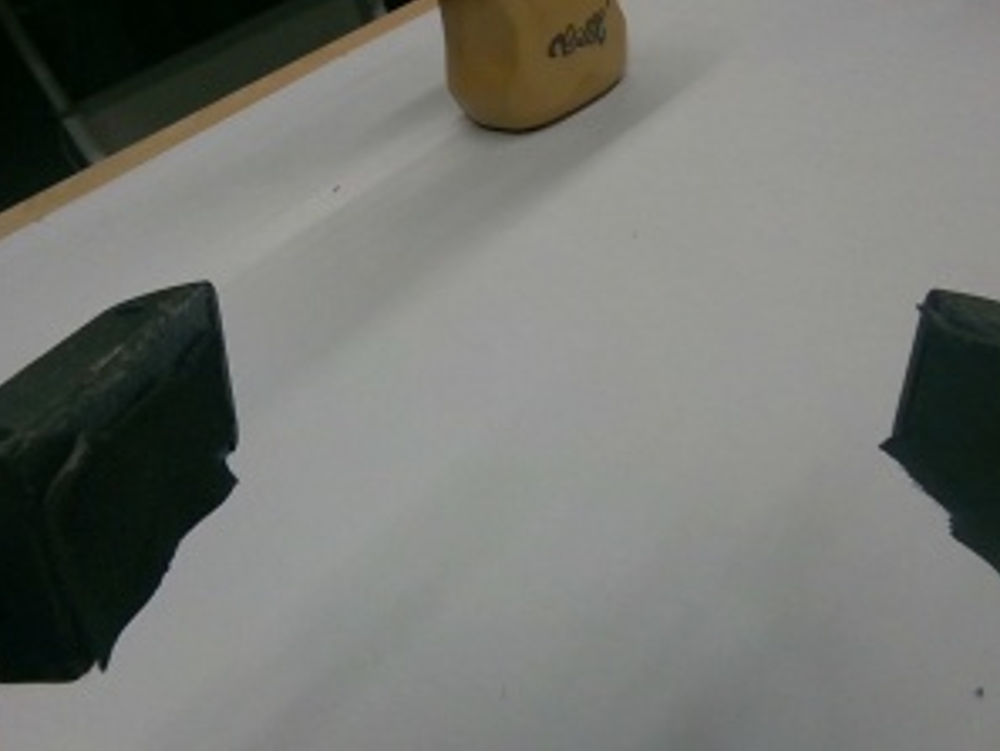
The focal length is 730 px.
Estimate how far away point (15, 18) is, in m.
1.36
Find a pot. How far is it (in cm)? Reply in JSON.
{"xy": [530, 35], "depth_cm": 29.5}
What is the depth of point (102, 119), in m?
1.54
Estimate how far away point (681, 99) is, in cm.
31.9
